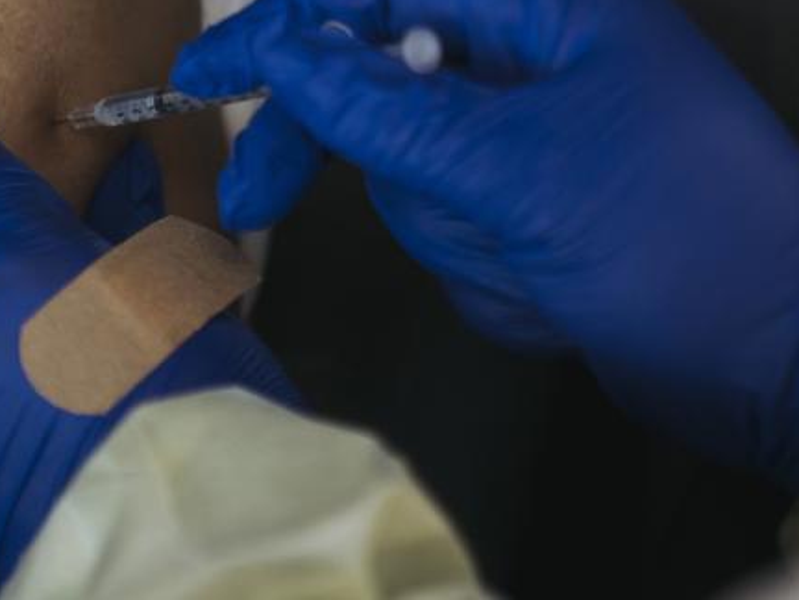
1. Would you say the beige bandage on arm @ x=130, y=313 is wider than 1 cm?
yes
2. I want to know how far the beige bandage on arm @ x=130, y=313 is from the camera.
The camera is separated from the beige bandage on arm @ x=130, y=313 by 534 mm.
